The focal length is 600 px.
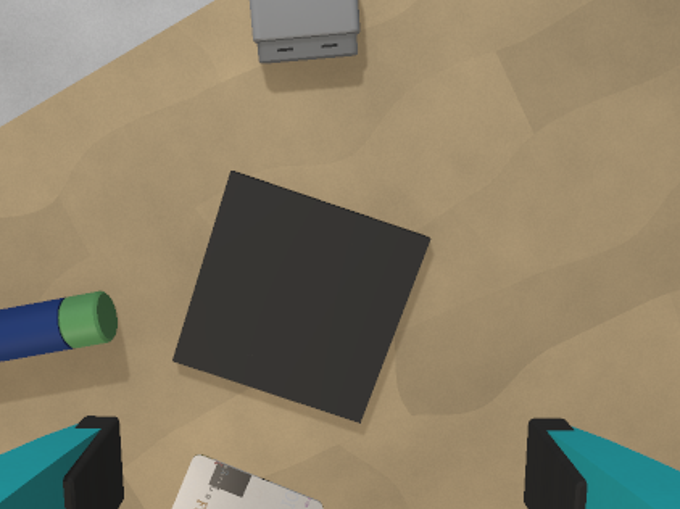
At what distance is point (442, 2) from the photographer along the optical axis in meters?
0.199

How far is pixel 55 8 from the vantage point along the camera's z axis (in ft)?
0.650

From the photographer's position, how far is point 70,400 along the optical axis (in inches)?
8.83

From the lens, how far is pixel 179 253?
8.43 inches

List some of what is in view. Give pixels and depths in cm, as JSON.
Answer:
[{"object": "tile", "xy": [298, 297], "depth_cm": 21.2}, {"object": "plug", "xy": [305, 10], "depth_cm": 18.9}]

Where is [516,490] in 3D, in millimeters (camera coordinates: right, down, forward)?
(67, 90, 234)

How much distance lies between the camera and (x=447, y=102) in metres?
0.205

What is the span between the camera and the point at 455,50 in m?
0.202

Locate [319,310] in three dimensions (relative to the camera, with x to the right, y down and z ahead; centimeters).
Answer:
(-0.7, 2.0, 21.3)

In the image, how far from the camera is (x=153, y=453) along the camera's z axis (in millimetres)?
229

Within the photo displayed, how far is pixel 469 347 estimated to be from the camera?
0.729 feet

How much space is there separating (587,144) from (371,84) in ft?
0.248

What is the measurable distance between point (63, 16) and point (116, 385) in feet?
0.435

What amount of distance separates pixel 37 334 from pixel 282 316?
0.084 metres
